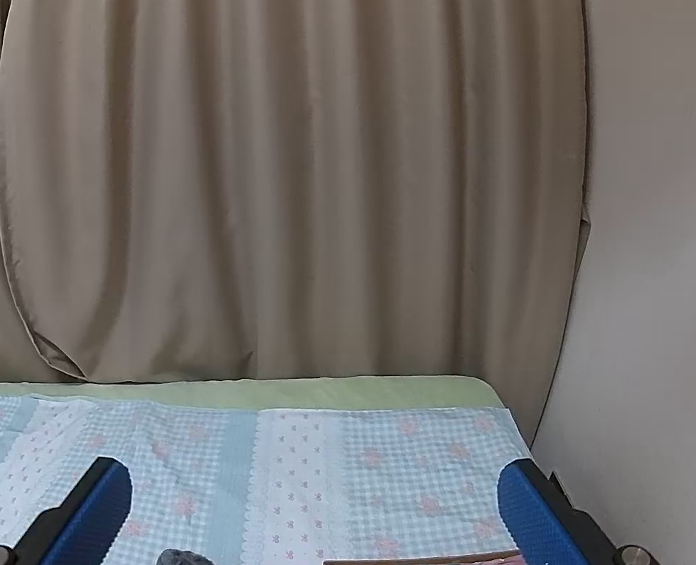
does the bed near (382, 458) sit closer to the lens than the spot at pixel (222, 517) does No.
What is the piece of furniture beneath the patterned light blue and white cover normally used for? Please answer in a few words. Sleeping or resting
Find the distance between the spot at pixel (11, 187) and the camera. 73.9 cm.
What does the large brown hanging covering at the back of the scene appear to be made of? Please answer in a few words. Woven fabric
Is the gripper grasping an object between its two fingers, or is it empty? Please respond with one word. Empty
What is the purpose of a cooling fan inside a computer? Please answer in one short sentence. It moves air to carry heat away from the internal components.
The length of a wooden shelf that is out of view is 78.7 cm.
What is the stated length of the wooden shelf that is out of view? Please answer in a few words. 78.7 cm
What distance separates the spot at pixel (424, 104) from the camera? 80.6 cm.
